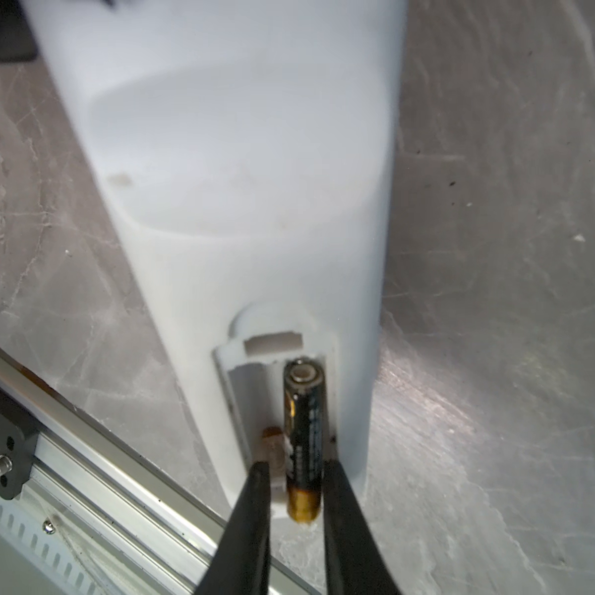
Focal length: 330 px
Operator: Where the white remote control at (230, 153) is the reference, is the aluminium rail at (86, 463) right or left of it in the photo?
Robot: left
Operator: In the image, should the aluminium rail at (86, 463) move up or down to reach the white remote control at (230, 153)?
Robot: up
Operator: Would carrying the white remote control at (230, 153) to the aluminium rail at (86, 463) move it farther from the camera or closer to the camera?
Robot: farther
